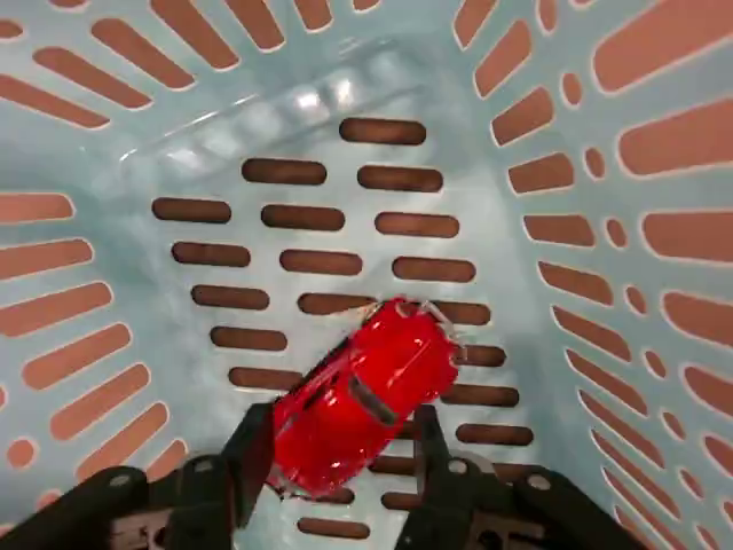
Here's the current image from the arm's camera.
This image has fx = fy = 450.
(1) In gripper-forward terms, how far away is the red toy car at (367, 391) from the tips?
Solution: about 0.017 meters
